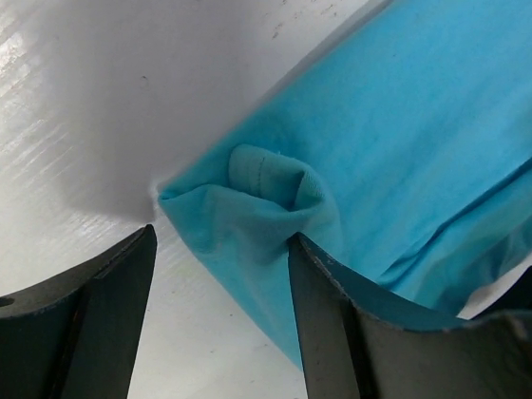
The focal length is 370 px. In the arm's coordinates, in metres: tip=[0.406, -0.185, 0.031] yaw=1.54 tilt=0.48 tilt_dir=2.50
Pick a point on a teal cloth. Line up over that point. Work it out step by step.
Teal cloth: pixel (396, 154)
Where the gripper would land: (216, 227)
Gap right in the image ≈ 0.088 m
Gap up in the image ≈ 0.021 m
Image right, in the arm's axes = (cos(yaw), sin(yaw)) = (cos(1.54), sin(1.54)) = (0.031, 1.000)
Image up, in the arm's axes = (-sin(yaw), cos(yaw)) = (-1.000, 0.031)
Move = gap right * image right + gap up * image up = 0.088 * (0.031, 1.000) + 0.021 * (-1.000, 0.031) = (-0.018, 0.089) m
Goal = tip + move = (0.406, -0.185) + (-0.018, 0.089) = (0.388, -0.096) m
Distance to move = sqrt((-0.018)^2 + 0.089^2) = 0.091 m
Lined up already (within 0.02 m)? 0.091 >= 0.02, so no
